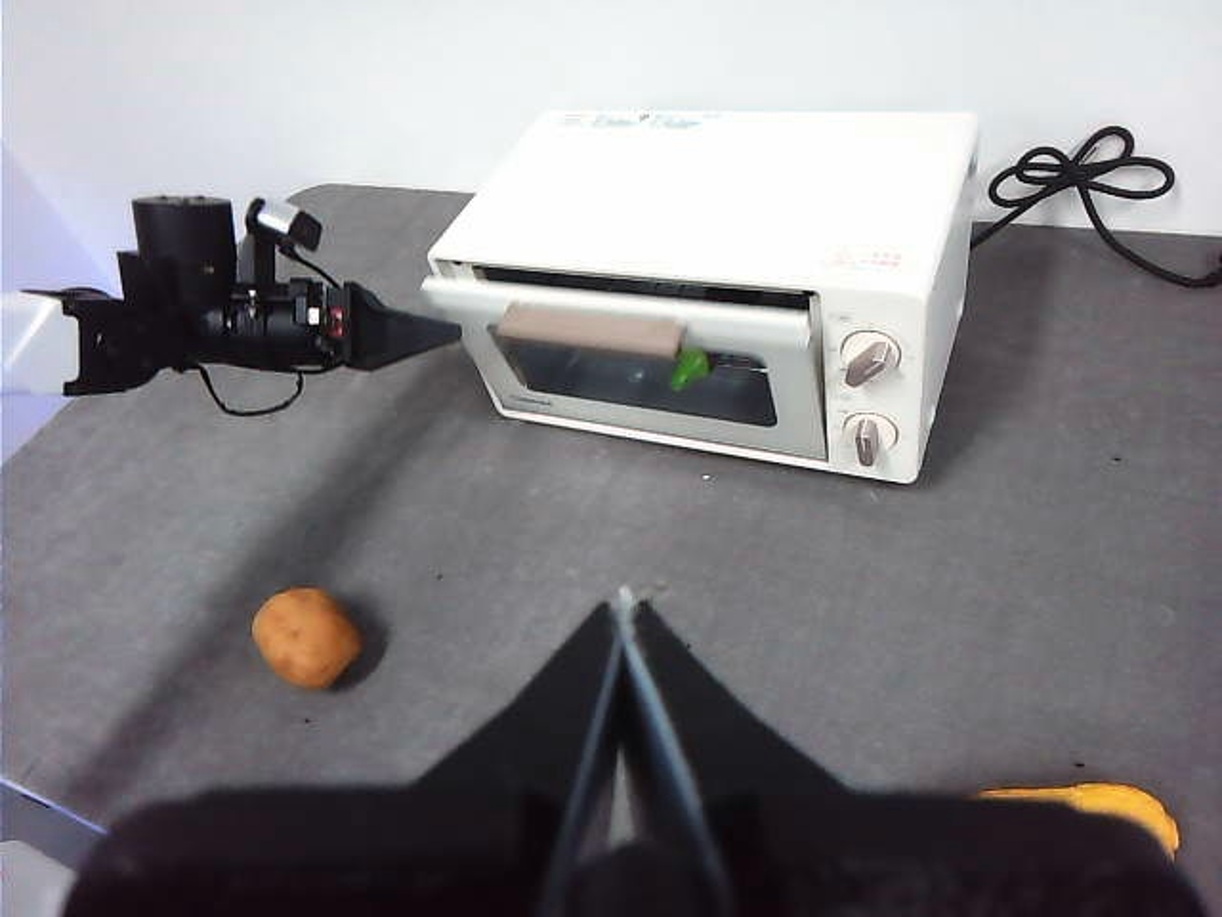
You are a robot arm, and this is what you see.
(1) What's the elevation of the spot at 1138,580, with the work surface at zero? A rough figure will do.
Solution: Its height is 0 cm.
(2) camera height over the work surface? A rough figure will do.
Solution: It's 54 cm up.
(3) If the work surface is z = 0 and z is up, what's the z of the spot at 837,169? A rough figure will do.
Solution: It's 20 cm up.
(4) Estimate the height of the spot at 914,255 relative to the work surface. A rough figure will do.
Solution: Its height is 20 cm.
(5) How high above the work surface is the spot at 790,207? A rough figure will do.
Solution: It's 20 cm up.
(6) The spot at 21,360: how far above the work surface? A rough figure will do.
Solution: Its height is 29 cm.
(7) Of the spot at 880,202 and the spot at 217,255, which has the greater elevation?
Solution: It's the spot at 217,255.
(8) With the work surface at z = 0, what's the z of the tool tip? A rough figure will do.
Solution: The tips are 43 cm up.
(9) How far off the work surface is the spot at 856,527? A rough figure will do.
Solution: Its height is 0 cm.
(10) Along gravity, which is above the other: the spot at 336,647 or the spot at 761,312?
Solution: It's the spot at 761,312.
